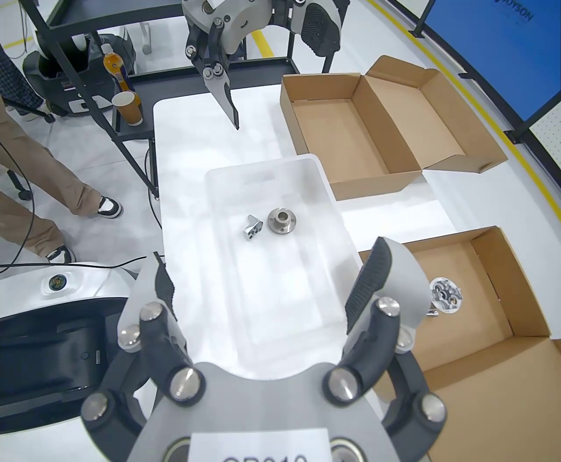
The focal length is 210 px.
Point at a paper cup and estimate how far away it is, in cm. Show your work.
Pixel: (123, 100)
Edges: (120, 92), (133, 126)
Size in pixels = sqrt((133 - 120)**2 + (126 - 92)**2) = 36 px
True size ~ 11.5 cm
Distance from the camera = focal length * true size / size in pixels = 210 * 11.5 / 36 = 67.1 cm
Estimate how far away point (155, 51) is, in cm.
147.5
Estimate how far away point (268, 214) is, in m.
0.42
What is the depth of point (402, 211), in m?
0.44
